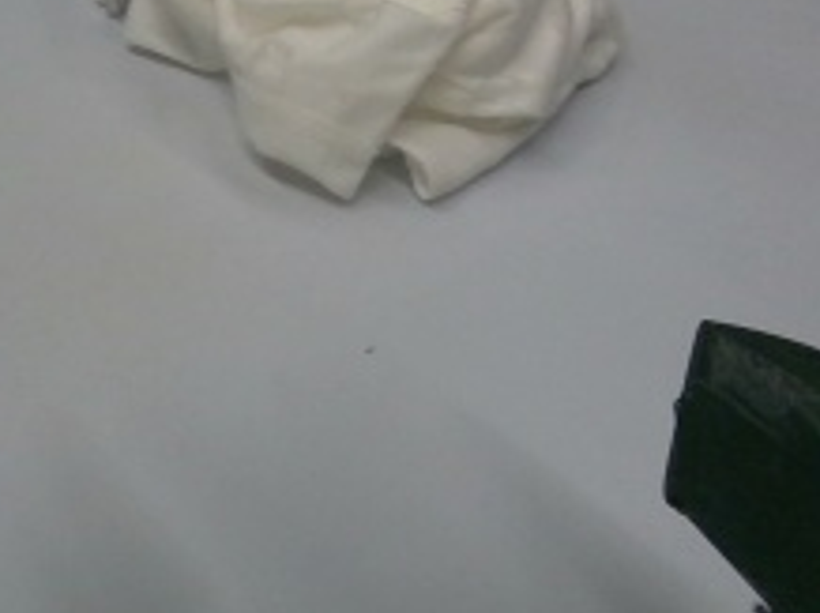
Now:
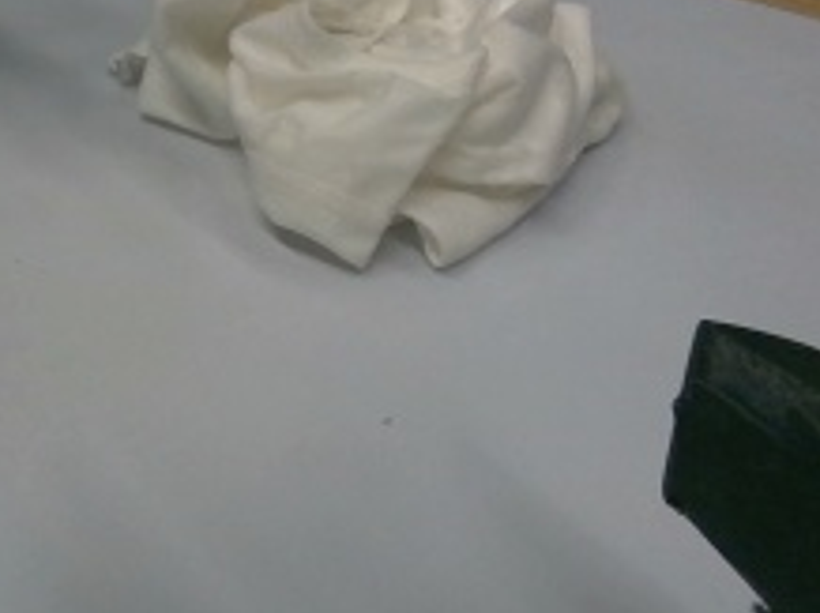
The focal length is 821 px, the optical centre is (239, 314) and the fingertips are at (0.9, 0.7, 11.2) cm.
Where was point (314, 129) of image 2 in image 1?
[302, 55]
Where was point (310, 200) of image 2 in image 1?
[297, 130]
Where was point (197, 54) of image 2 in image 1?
out of view
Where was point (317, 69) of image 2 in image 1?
out of view
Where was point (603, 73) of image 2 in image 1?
[600, 7]
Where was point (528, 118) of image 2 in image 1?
[522, 49]
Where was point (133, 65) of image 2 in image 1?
out of view
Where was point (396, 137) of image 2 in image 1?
[386, 64]
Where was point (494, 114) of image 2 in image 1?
[487, 44]
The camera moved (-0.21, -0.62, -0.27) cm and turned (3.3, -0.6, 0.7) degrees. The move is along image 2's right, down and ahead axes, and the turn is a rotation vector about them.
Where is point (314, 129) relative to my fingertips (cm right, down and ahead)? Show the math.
Same point in image 1: (302, 55)
Lens distortion: small
Without the rotation = (302, 55) rotated by (-3.3, 0.6, -0.7) degrees = (307, 105)
Parallax in y = 105 - 129 = -24 px
Pixels from centre = 105 - 314 = -209 px
Depth = (focal length * move down - pixels from centre * move ahead) / parallax = (821 * (-0.62) - (-209) * (-0.27)) / (-24) = (-509.02 - 56.43) / (-24) = -565.45 / (-24) = 23.6 cm
Right of the camera = (x - centre x) * depth / focal length = (314 - 239) * 23.6 / 821 = 2.2 cm
Down from the camera = (y - centre y) * depth / focal length = (129 - 314) * 23.6 / 821 = -5.3 cm
Offset = (right, down, depth) - fingertips = (2.2, -5.3, 23.6) - (0.9, 0.7, 11.2) = (1.3, -6.0, 12.4) cm
Is that point where the fingertips would close? no
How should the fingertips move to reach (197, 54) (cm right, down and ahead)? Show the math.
Same point in image 1: out of view, so can't triangulate
Depth by eye ~ 27.6 cm
Right of the camera = (x - centre x) * depth / focal length = (197 - 239) * 27.6 / 821 = -1.4 cm
Down from the camera = (y - centre y) * depth / focal length = (54 - 314) * 27.6 / 821 = -8.7 cm
Offset = (right, down, depth) - fingertips = (-1.4, -8.7, 27.6) - (0.9, 0.7, 11.2) = (-2.3, -9.4, 16.4) cm
Is that point where the fingertips would close? no
